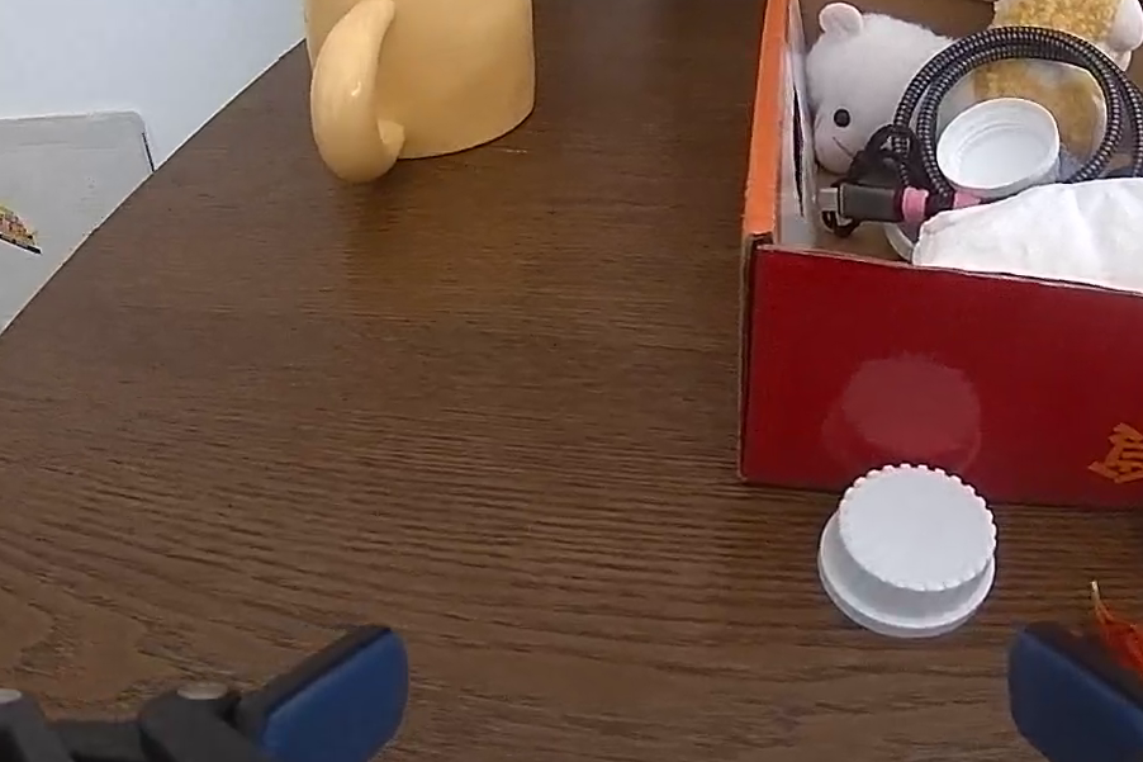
- the white cap near <907, 545> physical width: 1.6in
- the yellow mug or the red cardboard box in front: the red cardboard box
- the white cap near <907, 545> depth (from camera): 8.0in
